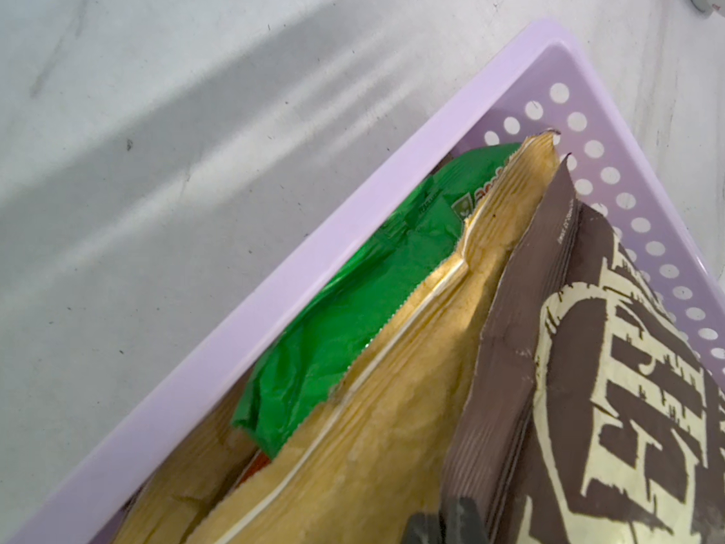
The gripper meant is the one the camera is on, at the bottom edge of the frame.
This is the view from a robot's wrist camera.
**Question:** What is the fingertip distance to the green bag @ (300,370)?
**Answer:** 5.2 cm

**Question:** How do I reposition the tool tip sideways and up or down so it's aimed at the lilac basket @ (536,88)?
**Answer:** Right: 5.3 cm, up: 7.2 cm

**Question:** How far ahead of the fingertips, along the gripper's axis, is the lilac basket @ (536,88)?
**Answer:** 15.1 cm

